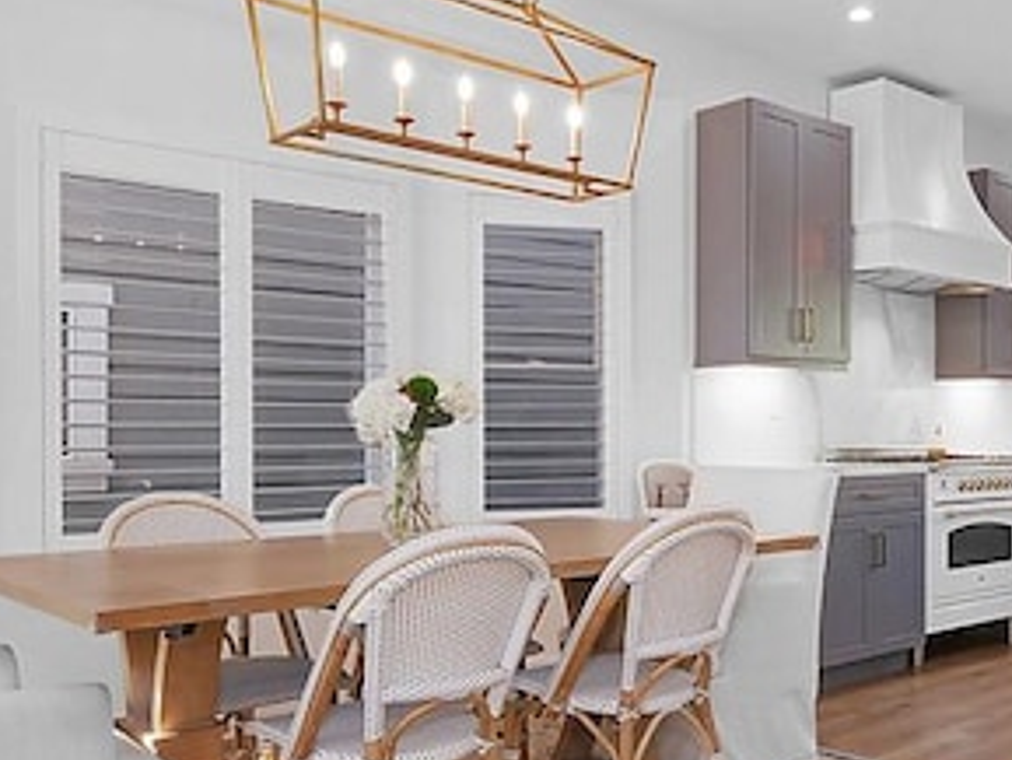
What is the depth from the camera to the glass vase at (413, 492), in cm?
294.9
